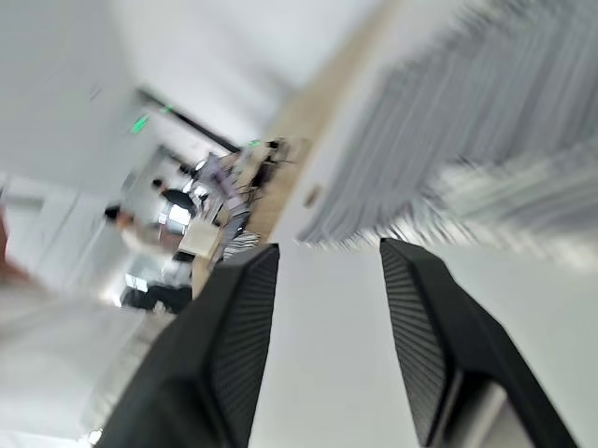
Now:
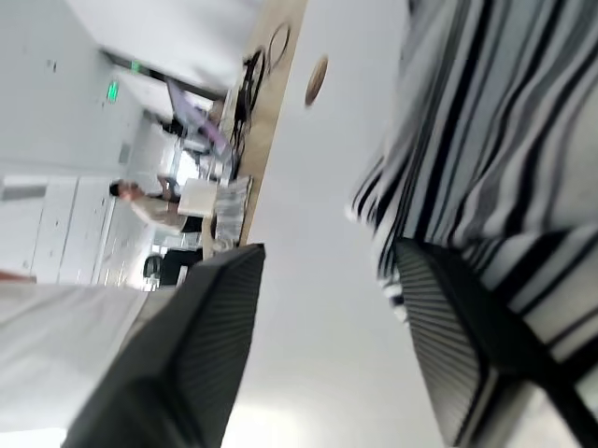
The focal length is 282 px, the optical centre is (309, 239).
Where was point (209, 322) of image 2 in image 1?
on the gripper
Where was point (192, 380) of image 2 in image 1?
on the gripper
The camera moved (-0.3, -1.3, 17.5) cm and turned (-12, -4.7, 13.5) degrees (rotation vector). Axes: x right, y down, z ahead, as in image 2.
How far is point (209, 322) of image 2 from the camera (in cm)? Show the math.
Match in image 1: it moves with the camera, so can't triangulate
Estimated depth ≈ 6.5 cm
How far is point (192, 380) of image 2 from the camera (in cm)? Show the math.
Match in image 1: it moves with the camera, so can't triangulate
Estimated depth ≈ 5.8 cm
